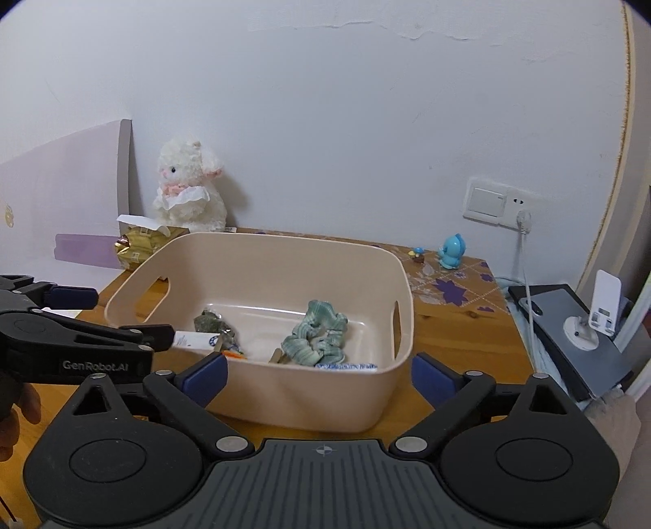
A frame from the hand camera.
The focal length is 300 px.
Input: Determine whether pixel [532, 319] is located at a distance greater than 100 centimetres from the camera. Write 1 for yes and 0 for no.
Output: 0
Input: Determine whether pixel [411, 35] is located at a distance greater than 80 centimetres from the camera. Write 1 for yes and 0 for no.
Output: 0
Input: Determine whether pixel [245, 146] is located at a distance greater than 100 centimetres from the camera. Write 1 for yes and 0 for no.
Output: 0
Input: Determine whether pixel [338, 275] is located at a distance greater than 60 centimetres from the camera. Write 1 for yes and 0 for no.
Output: 0
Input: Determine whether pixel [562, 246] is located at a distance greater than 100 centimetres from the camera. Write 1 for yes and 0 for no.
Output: 0
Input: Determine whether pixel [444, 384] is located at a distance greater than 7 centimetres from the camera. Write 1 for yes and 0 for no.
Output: 1
